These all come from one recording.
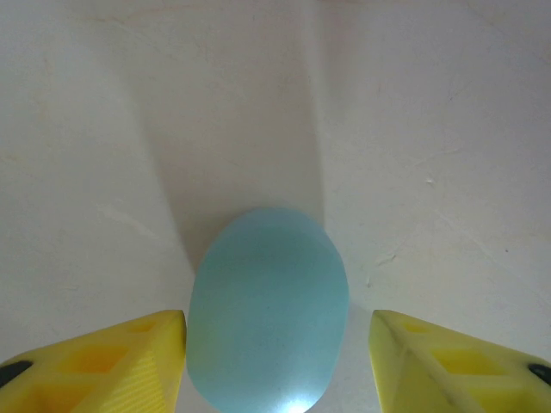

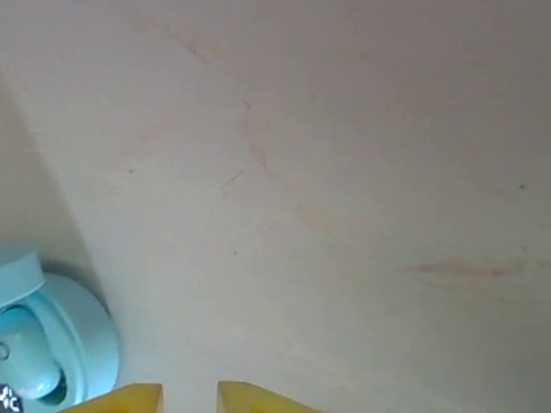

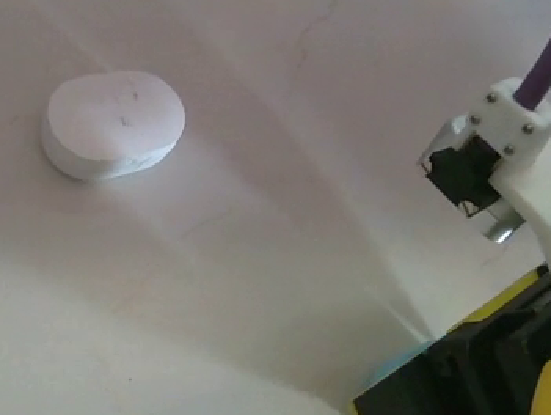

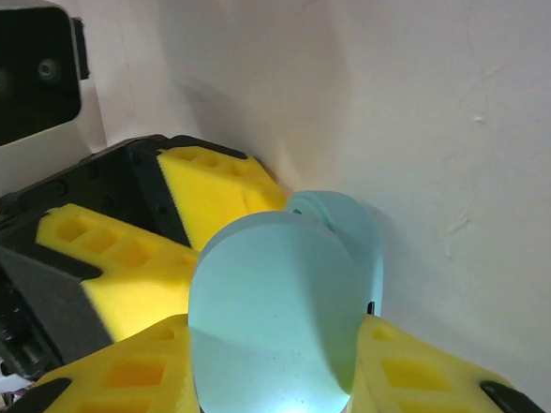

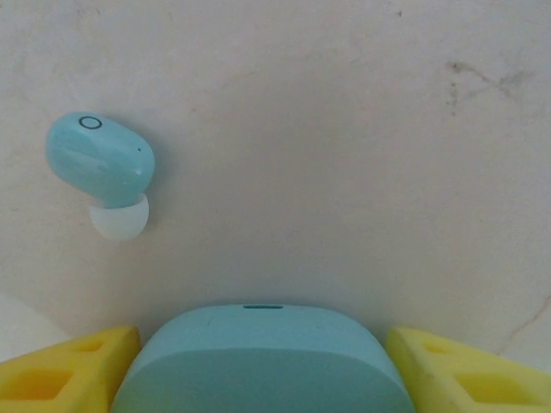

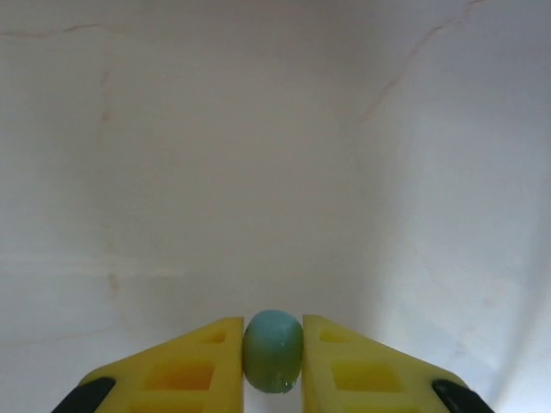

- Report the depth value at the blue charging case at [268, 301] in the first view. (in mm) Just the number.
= 83
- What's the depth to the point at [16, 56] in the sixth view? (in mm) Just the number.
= 141
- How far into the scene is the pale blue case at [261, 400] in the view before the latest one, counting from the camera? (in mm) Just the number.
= 70
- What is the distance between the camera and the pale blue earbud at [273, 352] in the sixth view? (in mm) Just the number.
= 83
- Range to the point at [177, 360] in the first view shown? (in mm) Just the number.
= 87
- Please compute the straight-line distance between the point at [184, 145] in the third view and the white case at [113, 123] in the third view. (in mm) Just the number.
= 50
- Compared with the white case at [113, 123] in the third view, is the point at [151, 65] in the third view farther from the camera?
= Yes
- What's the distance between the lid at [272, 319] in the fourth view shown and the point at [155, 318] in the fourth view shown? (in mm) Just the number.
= 41
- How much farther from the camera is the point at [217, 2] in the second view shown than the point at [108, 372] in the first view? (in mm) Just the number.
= 62
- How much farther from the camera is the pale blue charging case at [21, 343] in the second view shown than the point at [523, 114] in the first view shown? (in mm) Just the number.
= 41
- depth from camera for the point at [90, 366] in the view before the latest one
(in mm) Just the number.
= 70
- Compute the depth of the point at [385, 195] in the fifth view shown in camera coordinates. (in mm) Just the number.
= 88
